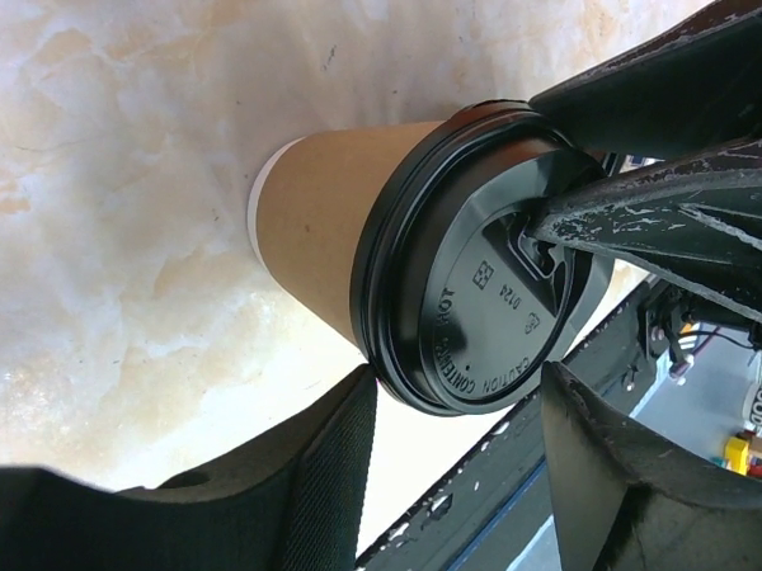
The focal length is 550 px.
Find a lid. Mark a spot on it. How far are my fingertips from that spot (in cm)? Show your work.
Where the fingertips would meet: at (458, 376), depth ≈ 14.9 cm
Lid: at (474, 297), depth ≈ 13.7 cm
Forward = object depth - fingertip depth = 13.7 - 14.9 = -1.2 cm
Right of the fingertips ≈ 0.4 cm
Down from the fingertips ≈ -2.1 cm
Straight-line distance = √(forward² + right² + down²) = √((-1.2)² + 0.4² + (-2.1)²) = 2.5 cm
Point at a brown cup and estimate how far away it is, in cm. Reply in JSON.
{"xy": [320, 180], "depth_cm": 16.1}
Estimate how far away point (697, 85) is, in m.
0.151
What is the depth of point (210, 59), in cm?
17.6
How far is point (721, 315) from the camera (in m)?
0.502
